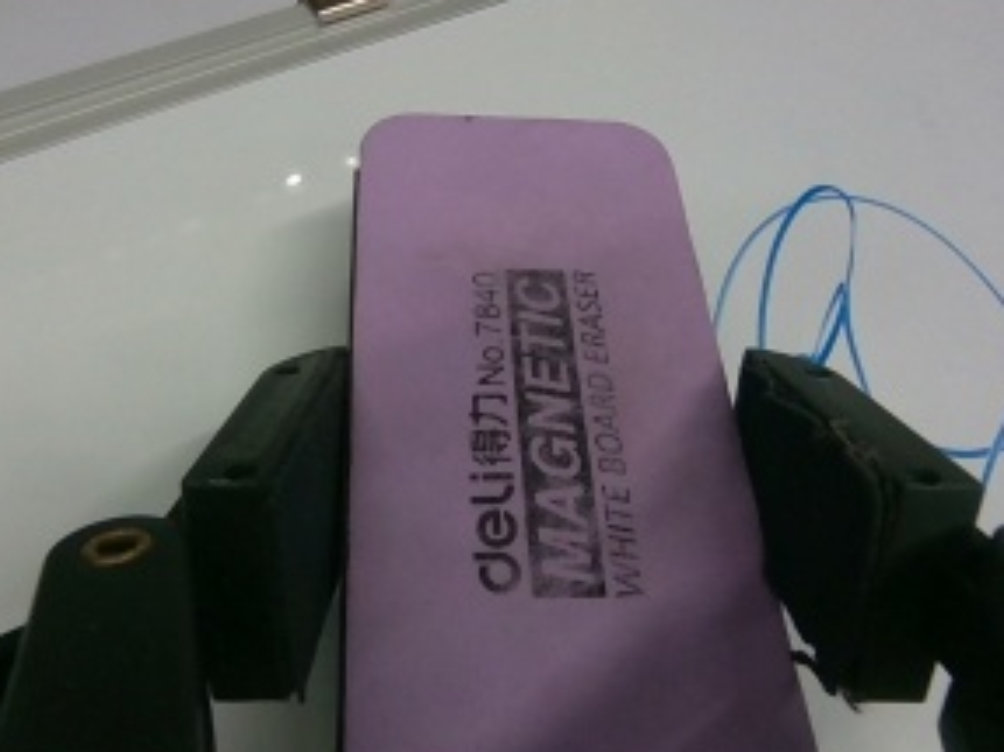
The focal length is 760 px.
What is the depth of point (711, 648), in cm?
7.9
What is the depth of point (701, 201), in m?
0.159
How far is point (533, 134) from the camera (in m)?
0.113
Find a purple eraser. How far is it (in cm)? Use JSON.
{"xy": [568, 659], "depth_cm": 7.7}
